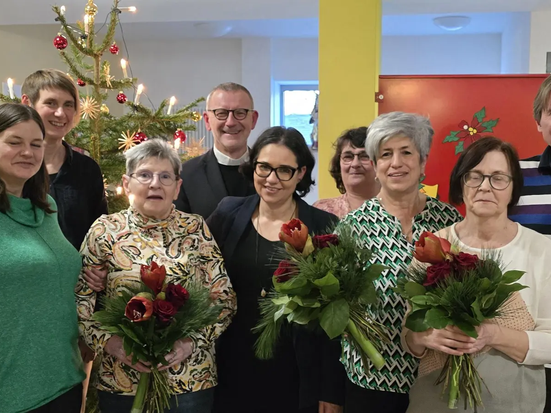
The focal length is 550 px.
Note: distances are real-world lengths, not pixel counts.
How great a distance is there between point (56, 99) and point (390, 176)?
1.52 meters

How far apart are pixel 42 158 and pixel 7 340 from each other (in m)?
0.59

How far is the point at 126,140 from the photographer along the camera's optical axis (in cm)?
293

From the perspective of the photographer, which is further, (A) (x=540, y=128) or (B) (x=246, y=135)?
(B) (x=246, y=135)

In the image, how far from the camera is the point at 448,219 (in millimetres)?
1989

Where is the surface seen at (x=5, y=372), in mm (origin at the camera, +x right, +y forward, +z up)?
(-825, 1716, -509)

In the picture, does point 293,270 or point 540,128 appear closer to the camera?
point 293,270

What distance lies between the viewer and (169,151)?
2.05 metres

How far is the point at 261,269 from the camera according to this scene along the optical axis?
208 cm

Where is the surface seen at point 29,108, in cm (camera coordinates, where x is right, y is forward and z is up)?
(-81, 184, 32)

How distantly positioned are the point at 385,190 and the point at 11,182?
4.12ft

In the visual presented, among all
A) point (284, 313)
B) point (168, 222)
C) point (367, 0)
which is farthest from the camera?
point (367, 0)

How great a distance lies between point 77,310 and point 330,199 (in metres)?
1.34

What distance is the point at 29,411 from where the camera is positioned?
1.76 m

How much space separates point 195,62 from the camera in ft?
28.9

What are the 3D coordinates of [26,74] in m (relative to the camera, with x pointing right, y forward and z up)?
(-3.32, 7.47, 1.76)

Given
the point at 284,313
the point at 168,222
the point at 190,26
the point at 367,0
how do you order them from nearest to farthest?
the point at 284,313 → the point at 168,222 → the point at 367,0 → the point at 190,26

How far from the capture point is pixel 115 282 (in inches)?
74.9

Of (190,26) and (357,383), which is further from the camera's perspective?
(190,26)

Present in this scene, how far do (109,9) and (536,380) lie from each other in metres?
5.20

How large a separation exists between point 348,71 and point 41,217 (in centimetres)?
273

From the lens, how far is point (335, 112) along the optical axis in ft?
13.3

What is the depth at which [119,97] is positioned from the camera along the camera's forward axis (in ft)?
10.2
